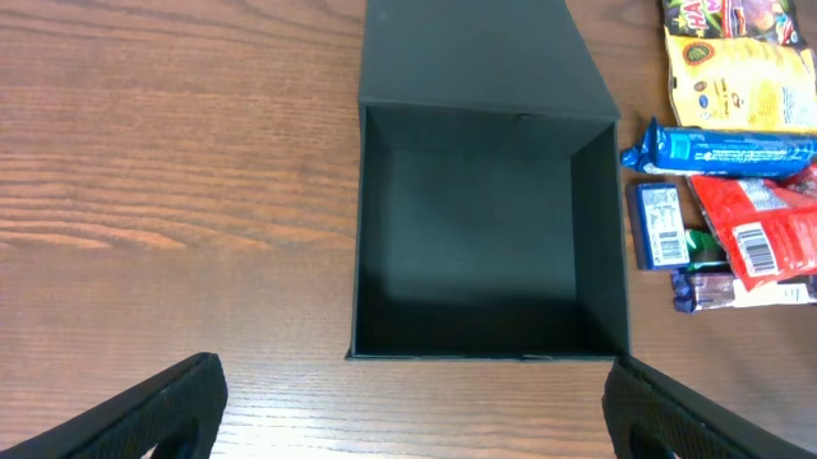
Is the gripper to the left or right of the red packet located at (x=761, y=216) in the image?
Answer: left
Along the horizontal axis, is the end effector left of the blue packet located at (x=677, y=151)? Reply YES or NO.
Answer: YES
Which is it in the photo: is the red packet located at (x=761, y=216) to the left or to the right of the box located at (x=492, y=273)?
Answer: right
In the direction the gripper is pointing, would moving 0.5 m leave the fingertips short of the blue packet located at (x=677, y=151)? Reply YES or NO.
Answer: NO
